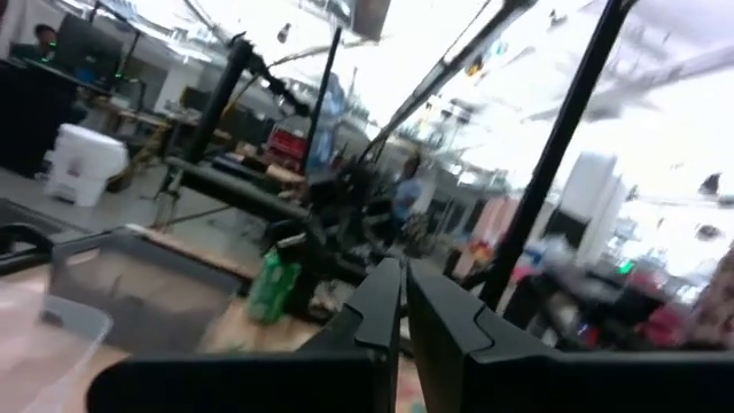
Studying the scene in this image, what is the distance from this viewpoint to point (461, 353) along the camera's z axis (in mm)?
61

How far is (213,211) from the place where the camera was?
425.5cm

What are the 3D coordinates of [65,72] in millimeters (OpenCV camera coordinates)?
(-2974, -1340, 3592)

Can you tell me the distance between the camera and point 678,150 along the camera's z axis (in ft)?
12.414

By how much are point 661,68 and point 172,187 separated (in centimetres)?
416.4

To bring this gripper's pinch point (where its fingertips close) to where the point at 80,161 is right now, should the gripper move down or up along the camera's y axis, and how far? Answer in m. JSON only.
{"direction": "up", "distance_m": 0.446}

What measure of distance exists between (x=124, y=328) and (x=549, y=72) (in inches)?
169.86

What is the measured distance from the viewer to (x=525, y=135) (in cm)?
446.1

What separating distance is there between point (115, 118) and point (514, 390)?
503.0 cm

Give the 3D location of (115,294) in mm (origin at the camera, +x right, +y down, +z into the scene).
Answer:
(-363, 120, 525)

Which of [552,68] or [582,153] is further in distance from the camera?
[582,153]

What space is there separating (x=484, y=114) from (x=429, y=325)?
484.6 centimetres

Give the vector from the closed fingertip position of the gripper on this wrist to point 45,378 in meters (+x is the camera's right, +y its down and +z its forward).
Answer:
(-0.313, 0.138, 0.234)

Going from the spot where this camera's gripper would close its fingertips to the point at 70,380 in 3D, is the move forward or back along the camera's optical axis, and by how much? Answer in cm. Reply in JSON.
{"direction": "forward", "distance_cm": 18.4}

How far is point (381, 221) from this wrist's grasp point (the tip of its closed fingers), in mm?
458

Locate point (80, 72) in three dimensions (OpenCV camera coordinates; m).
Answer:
(-2.944, -1.395, 3.739)

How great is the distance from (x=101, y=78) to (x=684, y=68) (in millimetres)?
5632

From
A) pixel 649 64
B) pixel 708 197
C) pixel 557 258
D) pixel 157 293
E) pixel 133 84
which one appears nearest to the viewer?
pixel 157 293

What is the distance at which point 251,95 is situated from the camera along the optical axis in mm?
4228

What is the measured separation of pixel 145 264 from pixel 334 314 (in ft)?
1.152

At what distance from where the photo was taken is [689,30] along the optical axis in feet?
9.672

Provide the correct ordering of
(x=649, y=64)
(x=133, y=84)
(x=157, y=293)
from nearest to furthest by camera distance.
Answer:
(x=157, y=293) < (x=649, y=64) < (x=133, y=84)

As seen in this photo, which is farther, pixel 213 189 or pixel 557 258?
pixel 557 258

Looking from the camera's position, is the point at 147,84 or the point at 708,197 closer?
the point at 708,197

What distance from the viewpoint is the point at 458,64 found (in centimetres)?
387.8

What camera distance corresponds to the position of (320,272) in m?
0.710

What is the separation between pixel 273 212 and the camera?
3.405 ft
